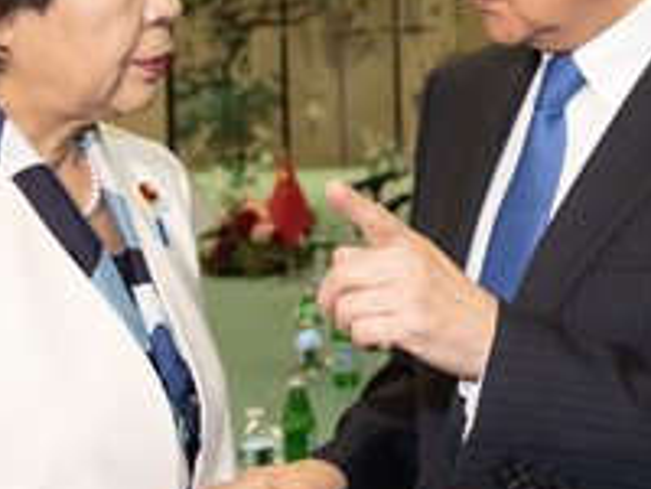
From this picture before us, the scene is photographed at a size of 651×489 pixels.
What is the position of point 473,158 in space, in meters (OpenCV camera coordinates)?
(0.17, -0.10, 1.71)

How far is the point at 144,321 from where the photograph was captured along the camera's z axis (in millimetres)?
1547

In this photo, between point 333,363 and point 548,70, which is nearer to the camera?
point 548,70

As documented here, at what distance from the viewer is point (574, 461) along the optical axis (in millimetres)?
1270

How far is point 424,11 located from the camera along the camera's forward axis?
14.2m

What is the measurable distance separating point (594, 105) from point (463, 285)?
377 mm

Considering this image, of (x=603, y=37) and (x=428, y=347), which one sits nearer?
(x=428, y=347)

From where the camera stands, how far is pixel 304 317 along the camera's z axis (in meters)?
3.69

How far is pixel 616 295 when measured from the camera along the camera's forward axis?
1390 mm

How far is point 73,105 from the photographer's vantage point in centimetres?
152

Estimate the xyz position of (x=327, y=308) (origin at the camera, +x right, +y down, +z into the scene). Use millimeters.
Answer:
(2, 54, 1273)

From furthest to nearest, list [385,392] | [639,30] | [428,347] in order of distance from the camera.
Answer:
[385,392] > [639,30] > [428,347]

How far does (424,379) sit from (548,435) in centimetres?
41

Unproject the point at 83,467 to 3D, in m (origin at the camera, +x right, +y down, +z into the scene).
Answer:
(-0.23, 0.21, 1.41)

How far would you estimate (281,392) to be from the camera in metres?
3.40

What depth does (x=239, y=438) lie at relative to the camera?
307 cm

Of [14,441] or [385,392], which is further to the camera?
[385,392]

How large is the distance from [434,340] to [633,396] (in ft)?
0.58

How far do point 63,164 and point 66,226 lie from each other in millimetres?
152

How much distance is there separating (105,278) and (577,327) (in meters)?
0.48

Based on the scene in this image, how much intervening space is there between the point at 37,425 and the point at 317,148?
13.2 metres

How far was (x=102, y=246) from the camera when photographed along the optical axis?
1.51 m

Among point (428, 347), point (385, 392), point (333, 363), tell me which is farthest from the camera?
point (333, 363)
